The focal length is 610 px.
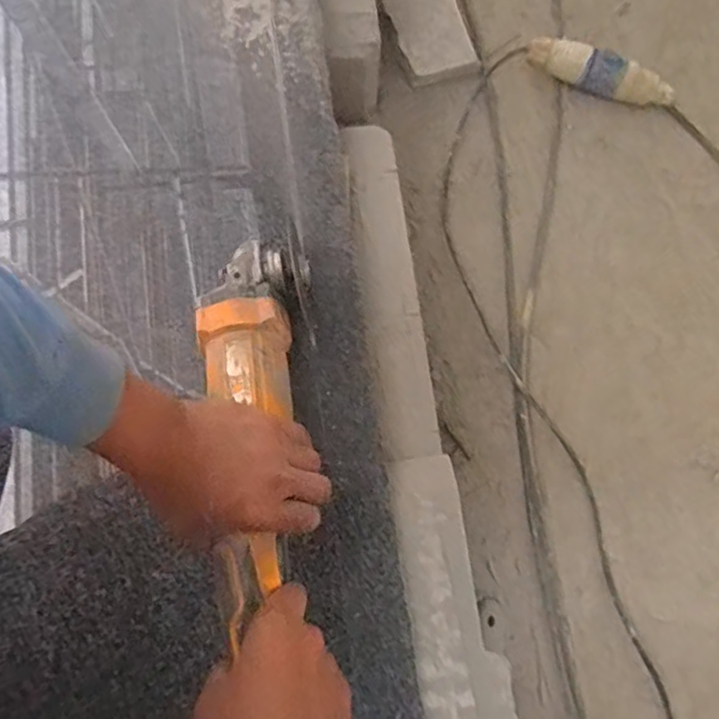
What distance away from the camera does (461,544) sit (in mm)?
543

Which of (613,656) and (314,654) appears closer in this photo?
(314,654)

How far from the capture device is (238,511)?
15.29 inches

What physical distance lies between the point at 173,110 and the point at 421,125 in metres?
0.340

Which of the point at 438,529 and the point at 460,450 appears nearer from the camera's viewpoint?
the point at 438,529

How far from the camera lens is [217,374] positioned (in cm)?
46.5

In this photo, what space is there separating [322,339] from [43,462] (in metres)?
0.262

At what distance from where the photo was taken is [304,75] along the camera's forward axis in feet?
2.048

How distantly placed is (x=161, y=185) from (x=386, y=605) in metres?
0.444

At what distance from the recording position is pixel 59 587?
51.4 centimetres

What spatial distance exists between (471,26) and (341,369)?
0.585 m

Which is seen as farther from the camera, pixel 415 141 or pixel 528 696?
pixel 415 141

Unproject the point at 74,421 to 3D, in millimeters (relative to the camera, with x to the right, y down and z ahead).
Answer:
(-151, 33, 326)

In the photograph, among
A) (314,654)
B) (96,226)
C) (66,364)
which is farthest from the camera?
(96,226)

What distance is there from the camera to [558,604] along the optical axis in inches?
27.27

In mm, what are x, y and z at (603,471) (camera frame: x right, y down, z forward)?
(289, 133, 727)

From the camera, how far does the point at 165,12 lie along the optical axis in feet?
2.113

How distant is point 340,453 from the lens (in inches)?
21.11

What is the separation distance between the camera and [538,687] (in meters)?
0.669

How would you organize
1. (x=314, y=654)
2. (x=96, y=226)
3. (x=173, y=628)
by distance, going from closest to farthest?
(x=314, y=654)
(x=173, y=628)
(x=96, y=226)

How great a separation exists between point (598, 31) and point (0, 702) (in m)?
1.046

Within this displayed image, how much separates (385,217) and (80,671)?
0.497 m

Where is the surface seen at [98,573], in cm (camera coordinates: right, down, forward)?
(-22.0, 18.0, 51.6)
